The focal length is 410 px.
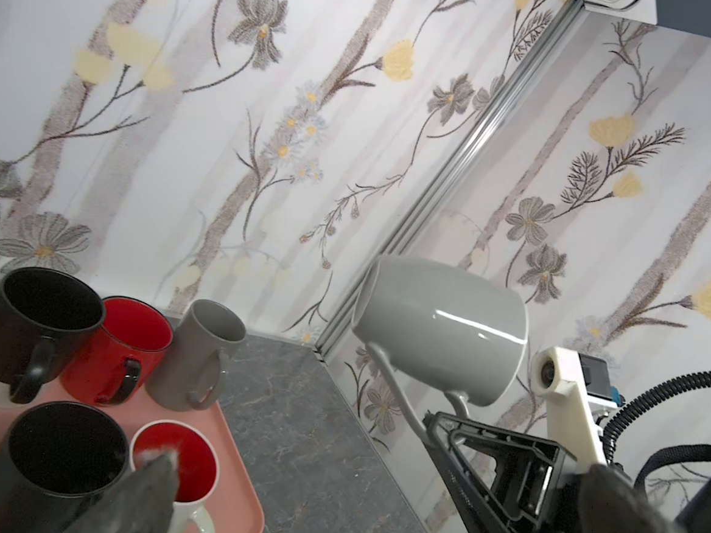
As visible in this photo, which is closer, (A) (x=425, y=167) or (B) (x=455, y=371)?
(B) (x=455, y=371)

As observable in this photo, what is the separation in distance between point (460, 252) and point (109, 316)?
65.3cm

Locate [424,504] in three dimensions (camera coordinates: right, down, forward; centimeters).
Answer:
(13.5, 42.3, 79.4)

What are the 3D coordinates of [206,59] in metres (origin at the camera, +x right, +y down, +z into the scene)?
(-0.207, -0.273, 0.572)

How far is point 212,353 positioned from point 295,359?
357 mm

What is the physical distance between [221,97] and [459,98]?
50.8 cm

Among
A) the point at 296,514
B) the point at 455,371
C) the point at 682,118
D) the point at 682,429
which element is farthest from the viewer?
the point at 682,118

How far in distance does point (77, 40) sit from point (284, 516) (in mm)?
594

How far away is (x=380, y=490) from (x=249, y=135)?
59.1 centimetres

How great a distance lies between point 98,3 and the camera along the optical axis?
18.88 inches

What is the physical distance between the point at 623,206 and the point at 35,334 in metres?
0.850

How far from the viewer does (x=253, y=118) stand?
2.148 feet

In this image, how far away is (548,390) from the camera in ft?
0.957

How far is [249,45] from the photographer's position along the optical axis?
0.591 m

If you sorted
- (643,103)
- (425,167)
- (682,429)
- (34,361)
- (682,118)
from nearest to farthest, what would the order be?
(34,361)
(682,429)
(682,118)
(643,103)
(425,167)

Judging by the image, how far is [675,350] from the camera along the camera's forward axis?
24.31 inches

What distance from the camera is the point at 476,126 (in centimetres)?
92.2

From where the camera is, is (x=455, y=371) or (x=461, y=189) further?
(x=461, y=189)

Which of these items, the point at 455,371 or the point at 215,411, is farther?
the point at 215,411

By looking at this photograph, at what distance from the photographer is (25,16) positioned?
45.4 centimetres

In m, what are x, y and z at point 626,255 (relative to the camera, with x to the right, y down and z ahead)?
(0.475, -0.018, 0.690)

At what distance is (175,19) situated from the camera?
52.6 cm

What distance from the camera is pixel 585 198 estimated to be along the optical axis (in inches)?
29.67
